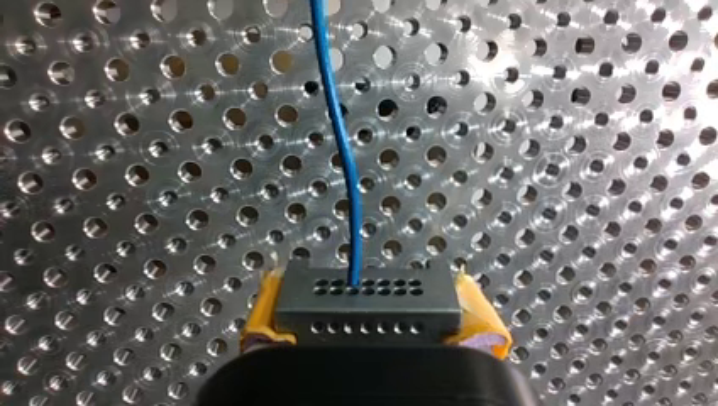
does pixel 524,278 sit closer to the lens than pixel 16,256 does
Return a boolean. false
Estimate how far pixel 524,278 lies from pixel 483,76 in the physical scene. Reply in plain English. About 0.095 m apart.
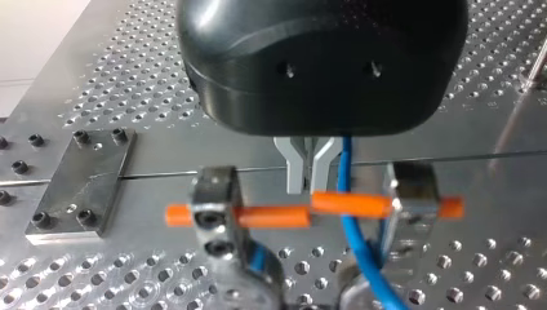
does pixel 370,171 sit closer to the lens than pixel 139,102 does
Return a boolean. true
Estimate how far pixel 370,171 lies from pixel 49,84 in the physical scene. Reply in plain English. About 0.316 m apart.
